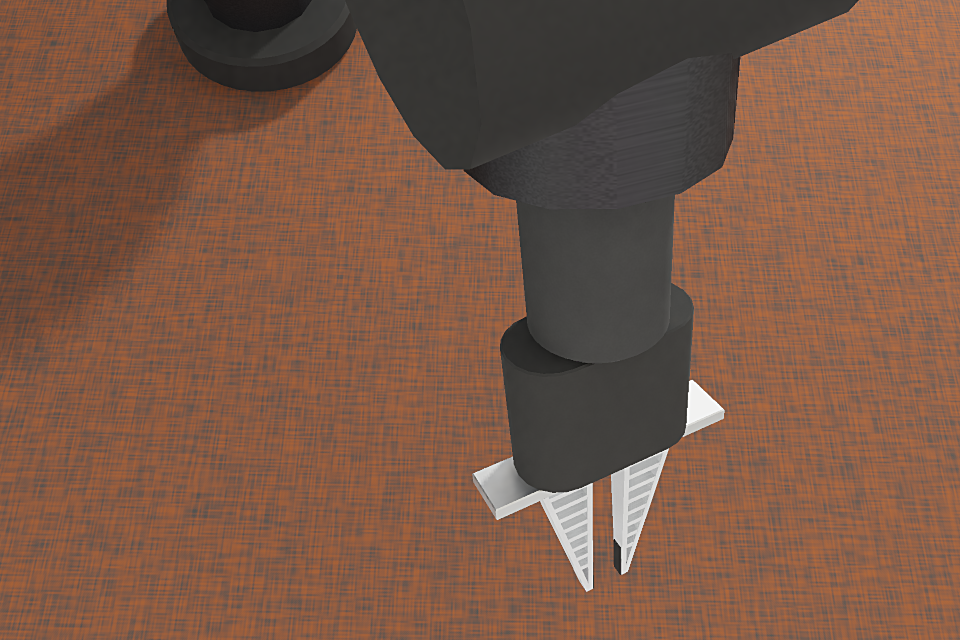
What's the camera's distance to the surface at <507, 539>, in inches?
19.6 inches

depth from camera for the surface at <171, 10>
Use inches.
24.5 inches

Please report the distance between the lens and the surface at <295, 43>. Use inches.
24.0 inches

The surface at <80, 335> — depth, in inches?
21.6 inches

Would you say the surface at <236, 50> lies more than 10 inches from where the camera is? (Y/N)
Y

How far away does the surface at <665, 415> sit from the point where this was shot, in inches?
12.5 inches

